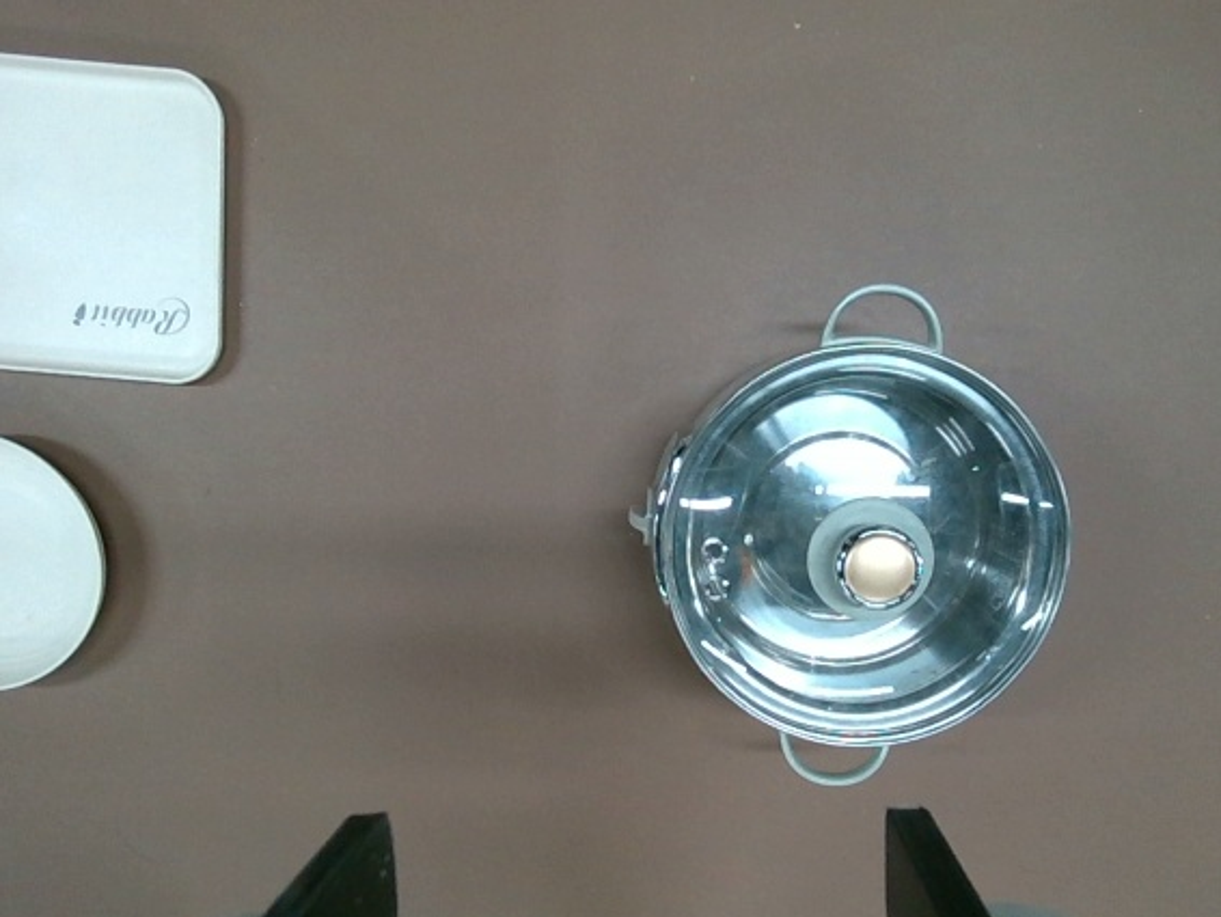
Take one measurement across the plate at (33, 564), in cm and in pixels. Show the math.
True size ≈ 15.5 cm
Edge pixels: (53, 469), (53, 672)
Size in the image = 672 - 469 = 203 px
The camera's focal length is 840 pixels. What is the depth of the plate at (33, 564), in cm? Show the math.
Distance = focal length · true size / size in the image = 840 · 15.5 / 203 = 64.1 cm
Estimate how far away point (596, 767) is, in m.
0.65
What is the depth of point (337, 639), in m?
0.65
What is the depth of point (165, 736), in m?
0.66
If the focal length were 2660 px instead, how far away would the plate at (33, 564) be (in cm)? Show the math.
Distance = focal length · true size / size in the image = 2660 · 15.5 / 203 = 203.1 cm
